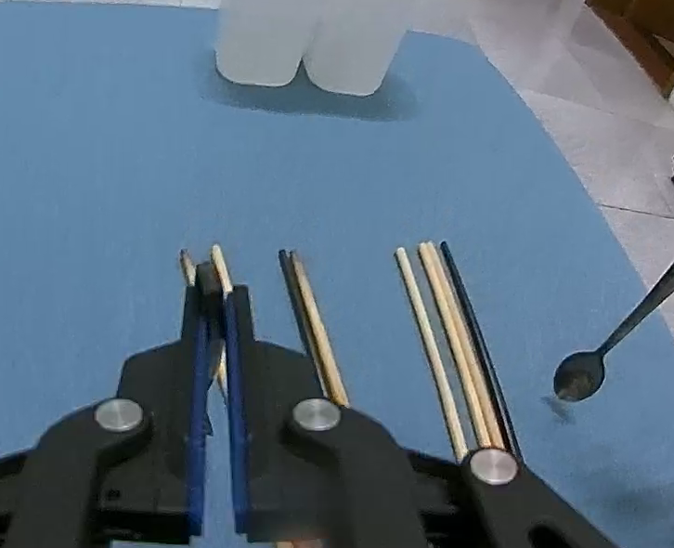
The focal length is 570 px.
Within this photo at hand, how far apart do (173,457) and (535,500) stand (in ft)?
0.160

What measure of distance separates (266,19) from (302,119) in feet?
0.261

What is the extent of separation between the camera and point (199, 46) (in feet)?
1.435

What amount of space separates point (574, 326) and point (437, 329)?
4.38 inches

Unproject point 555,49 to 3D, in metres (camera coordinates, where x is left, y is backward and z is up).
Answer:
(-0.885, -1.982, 0.809)

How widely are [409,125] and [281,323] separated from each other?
225 millimetres

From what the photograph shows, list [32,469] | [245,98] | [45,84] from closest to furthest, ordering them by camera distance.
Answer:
1. [32,469]
2. [45,84]
3. [245,98]

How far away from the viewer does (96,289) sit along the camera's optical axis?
279 millimetres

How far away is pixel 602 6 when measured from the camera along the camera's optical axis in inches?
101.94

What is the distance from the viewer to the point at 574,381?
29.7cm

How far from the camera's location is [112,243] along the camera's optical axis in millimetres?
299

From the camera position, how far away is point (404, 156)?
42.4 cm

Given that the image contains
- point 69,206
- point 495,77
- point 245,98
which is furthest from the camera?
point 495,77

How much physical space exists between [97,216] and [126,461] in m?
0.265

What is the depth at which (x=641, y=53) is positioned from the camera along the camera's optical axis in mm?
2300

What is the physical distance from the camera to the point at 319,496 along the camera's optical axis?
7.3 cm

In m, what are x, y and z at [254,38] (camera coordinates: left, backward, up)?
(0.057, -0.389, 0.171)

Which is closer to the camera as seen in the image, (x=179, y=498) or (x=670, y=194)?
(x=179, y=498)

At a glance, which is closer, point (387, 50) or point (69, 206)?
point (69, 206)

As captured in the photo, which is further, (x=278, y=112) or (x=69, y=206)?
(x=278, y=112)

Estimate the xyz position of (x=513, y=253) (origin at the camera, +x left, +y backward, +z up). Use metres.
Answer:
(-0.127, -0.395, 0.011)

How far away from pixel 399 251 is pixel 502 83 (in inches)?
11.82

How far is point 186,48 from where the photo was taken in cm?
43.0
